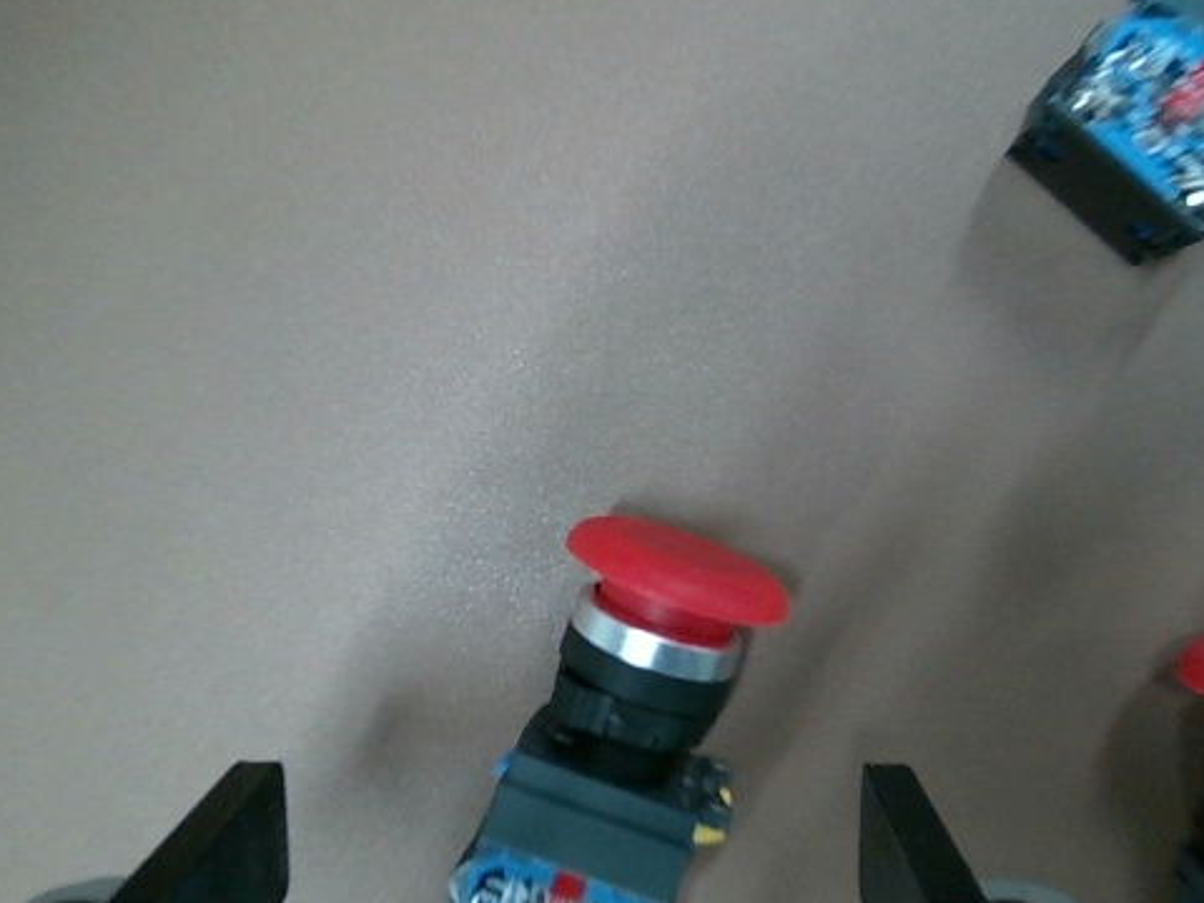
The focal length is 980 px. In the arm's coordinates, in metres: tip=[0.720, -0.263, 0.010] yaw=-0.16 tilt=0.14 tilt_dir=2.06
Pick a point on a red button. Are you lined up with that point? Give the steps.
Red button: pixel (670, 583)
Going straight down, the gripper lands at: (576, 784)
Offset right in the image ~ 0.018 m
Offset up in the image ~ 0.035 m
Image right, in the arm's axes = (cos(yaw), sin(yaw)) = (cos(-0.16), sin(-0.16)) = (0.987, -0.159)
Image up, in the arm's axes = (-sin(yaw), cos(yaw)) = (0.159, 0.987)
Move = offset right * image right + offset up * image up = 0.018 * (0.987, -0.159) + 0.035 * (0.159, 0.987) = (0.023, 0.032) m
Goal = tip + move = (0.720, -0.263) + (0.023, 0.032) = (0.743, -0.231) m
Distance to move = sqrt(0.023**2 + 0.032**2) = 0.039 m
Lined up (within 0.02 m)? 0.039 >= 0.02, so no
